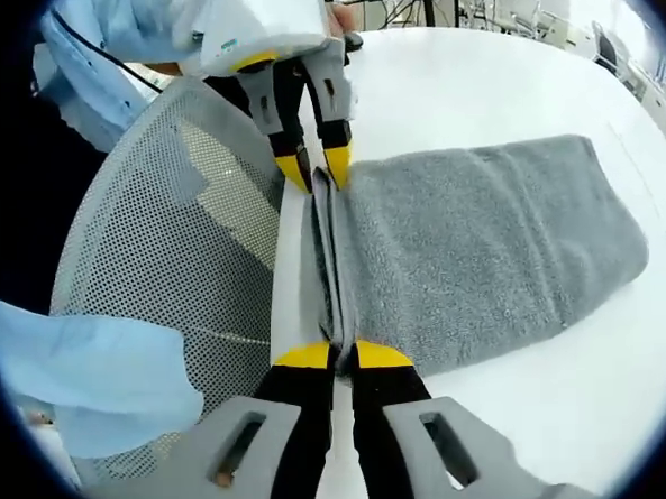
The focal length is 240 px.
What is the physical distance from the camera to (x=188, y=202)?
18.1cm

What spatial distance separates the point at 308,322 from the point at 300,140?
0.15 metres

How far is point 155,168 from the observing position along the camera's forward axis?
0.517 ft

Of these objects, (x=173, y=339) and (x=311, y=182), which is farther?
(x=311, y=182)

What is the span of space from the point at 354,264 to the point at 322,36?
153 mm

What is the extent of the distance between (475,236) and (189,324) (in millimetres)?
231

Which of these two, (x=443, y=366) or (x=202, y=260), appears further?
(x=202, y=260)

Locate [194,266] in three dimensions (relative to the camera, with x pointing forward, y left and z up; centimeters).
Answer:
(17.4, 11.6, -1.5)

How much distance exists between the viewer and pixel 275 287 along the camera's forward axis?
0.20m

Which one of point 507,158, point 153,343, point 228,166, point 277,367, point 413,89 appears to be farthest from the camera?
point 413,89

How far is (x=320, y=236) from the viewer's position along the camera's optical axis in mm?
192

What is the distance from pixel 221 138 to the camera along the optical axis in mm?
211

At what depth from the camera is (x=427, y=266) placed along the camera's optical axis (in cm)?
15.9

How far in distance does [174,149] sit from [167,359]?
0.18 metres

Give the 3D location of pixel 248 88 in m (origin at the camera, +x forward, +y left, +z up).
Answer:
(0.147, 0.068, 0.128)

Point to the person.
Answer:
(134,26)

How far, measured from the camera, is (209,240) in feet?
0.62

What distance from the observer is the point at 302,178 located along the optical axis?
0.21 metres
